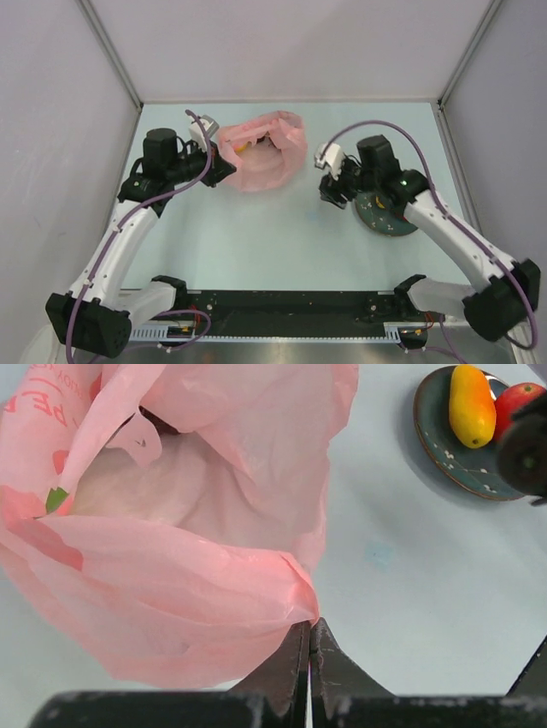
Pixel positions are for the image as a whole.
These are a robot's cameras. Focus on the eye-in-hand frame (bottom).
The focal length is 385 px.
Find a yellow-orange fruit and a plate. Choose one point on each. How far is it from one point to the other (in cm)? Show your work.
Yellow-orange fruit: at (472, 406), depth ≈ 49.7 cm
Plate: at (442, 457), depth ≈ 50.8 cm
Offset in the image plane ≈ 7.3 cm
Depth offset = 50.8 − 49.7 = 1.1 cm
Distance = √(offset in the image plane² + depth offset²) = √(7.3² + 1.1²) = 7.4 cm
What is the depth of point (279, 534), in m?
0.392
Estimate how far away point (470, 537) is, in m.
0.504
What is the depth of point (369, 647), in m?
0.421
